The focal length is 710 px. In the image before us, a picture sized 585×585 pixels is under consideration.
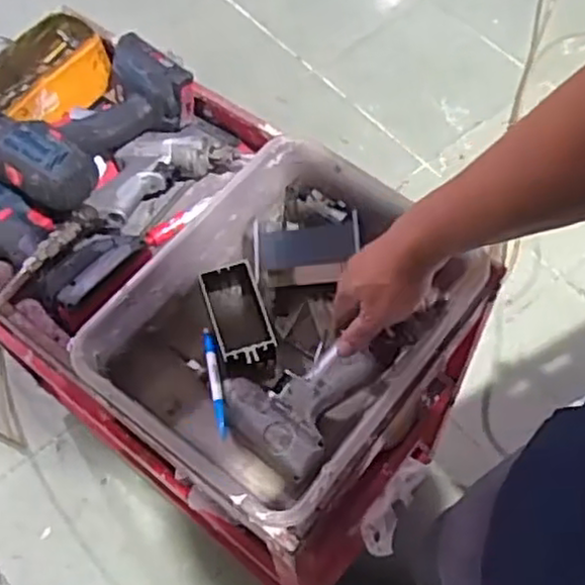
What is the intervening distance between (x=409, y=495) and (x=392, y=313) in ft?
2.221

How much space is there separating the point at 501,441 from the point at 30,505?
90.0cm

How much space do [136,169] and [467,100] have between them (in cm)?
119.4

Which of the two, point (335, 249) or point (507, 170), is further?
point (335, 249)

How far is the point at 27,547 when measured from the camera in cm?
129.6

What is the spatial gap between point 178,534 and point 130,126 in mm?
795

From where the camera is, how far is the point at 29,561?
1.286 m

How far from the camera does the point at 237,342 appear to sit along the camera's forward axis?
0.765 meters

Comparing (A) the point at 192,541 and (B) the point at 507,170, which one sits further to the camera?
(A) the point at 192,541

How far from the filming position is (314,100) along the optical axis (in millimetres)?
1813

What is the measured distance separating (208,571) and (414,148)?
1048mm

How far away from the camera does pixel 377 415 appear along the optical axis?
2.155 feet

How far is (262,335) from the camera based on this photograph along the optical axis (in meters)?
0.766

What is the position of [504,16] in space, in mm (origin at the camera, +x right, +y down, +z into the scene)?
(563, -731, 1894)

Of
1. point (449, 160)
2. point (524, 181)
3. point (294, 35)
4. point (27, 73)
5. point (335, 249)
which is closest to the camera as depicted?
point (524, 181)

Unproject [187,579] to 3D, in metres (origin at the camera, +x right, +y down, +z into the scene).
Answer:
(-0.186, 0.509, 1.265)

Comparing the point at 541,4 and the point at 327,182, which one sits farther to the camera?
the point at 541,4

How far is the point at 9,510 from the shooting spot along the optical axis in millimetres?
1330

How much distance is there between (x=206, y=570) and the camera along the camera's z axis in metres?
1.273

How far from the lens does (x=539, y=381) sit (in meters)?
1.409

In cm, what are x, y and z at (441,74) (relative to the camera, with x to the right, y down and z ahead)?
(37.9, -55.7, 182.4)

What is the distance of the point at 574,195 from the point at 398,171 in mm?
1254

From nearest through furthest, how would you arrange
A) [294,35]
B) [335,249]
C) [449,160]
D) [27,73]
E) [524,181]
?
[524,181], [335,249], [27,73], [449,160], [294,35]
